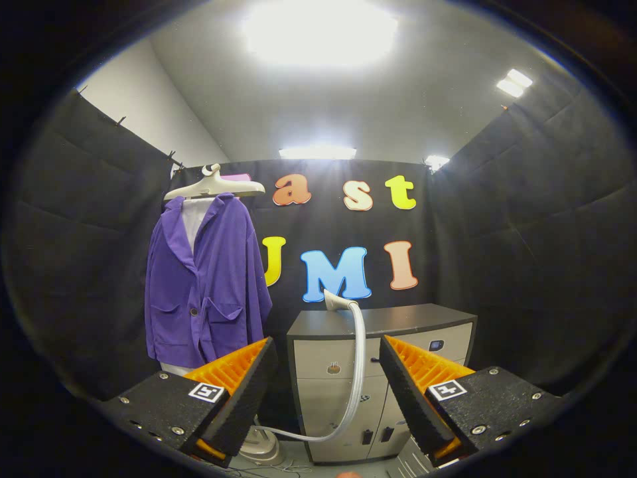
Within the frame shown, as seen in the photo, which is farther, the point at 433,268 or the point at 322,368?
the point at 433,268

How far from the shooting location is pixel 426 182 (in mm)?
1195

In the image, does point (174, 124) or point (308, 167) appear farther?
point (174, 124)

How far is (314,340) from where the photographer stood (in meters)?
0.448

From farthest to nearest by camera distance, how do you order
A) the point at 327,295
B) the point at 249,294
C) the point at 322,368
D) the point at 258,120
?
1. the point at 258,120
2. the point at 327,295
3. the point at 249,294
4. the point at 322,368

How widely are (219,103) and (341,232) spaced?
246.4 centimetres

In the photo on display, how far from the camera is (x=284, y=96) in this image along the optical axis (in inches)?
79.43

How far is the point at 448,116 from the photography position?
2021mm

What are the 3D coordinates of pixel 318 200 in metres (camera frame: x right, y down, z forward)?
(-0.003, -0.252, 1.233)

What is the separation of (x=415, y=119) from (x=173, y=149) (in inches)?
115.96

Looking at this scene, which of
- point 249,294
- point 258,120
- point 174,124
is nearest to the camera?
point 249,294

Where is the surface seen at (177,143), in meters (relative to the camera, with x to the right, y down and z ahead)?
(-1.567, -1.230, 1.802)

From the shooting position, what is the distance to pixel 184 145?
6.449ft

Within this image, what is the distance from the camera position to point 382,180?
126.1 cm

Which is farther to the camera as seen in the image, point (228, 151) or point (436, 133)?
point (228, 151)

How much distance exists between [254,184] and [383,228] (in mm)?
753

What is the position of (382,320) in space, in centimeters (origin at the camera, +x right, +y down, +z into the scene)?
(17.8, 26.1, 55.1)

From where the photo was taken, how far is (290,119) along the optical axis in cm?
248.6

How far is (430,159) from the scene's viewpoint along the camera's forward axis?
2995 millimetres

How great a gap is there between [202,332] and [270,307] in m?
0.214

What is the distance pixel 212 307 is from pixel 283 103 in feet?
8.817

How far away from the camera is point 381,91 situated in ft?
6.054

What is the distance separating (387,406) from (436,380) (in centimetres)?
57.1
